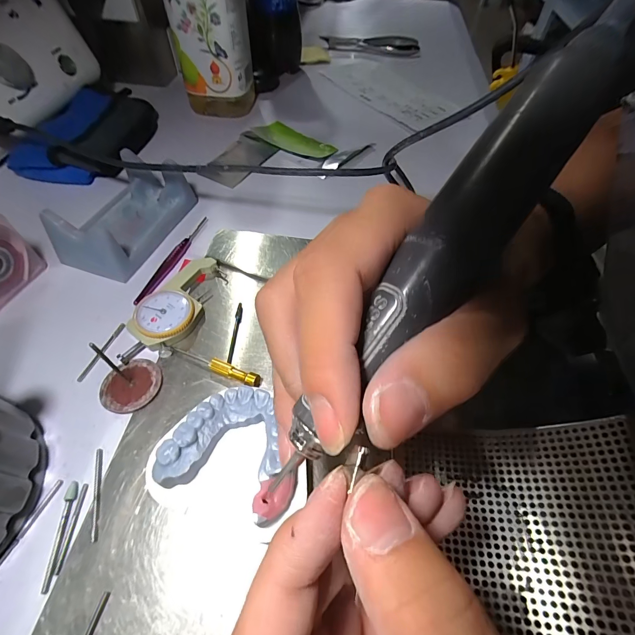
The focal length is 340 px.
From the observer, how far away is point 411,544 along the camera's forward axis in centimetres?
7.6

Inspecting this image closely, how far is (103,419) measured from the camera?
0.20 meters

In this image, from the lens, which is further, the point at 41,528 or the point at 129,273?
the point at 129,273

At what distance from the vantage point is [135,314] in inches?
8.78

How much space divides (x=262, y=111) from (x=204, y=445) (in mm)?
413

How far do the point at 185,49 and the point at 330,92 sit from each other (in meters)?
0.19

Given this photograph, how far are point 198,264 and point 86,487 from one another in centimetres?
15.3

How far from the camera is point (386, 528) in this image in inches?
3.06

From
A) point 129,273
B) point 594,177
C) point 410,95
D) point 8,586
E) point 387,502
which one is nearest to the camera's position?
point 387,502

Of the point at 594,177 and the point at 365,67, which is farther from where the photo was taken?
the point at 365,67

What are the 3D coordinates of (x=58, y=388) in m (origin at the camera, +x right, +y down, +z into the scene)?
(-0.157, 0.043, 0.205)

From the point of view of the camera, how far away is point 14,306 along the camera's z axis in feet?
0.78

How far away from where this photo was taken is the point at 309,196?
12.51 inches

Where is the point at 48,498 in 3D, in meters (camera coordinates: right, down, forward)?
(-0.135, 0.091, 0.171)

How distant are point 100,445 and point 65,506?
1.20 inches

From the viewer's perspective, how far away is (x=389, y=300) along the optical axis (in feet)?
0.33

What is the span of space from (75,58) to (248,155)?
0.22 metres

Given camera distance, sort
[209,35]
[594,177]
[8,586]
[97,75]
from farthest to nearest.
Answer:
[97,75] → [209,35] → [8,586] → [594,177]

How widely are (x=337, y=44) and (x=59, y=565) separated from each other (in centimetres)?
76.9

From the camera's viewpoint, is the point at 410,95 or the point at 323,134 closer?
the point at 323,134

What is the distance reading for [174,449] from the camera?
158mm

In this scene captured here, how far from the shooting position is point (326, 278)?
9.4cm

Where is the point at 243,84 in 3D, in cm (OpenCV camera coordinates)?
(-8.4, -26.3, 38.4)
